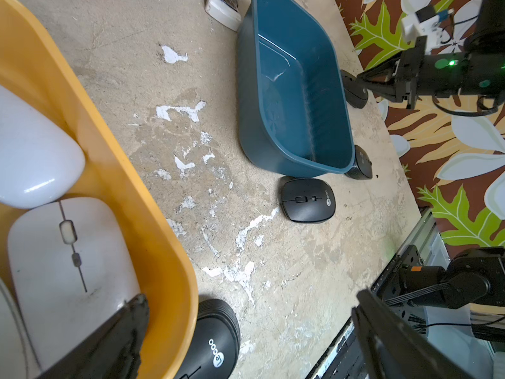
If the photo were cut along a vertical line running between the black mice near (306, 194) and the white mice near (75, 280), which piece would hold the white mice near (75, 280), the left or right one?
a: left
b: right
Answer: a: left
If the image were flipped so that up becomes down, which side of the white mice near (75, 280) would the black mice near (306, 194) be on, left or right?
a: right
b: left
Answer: a: right
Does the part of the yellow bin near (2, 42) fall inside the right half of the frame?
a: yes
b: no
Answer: b: no
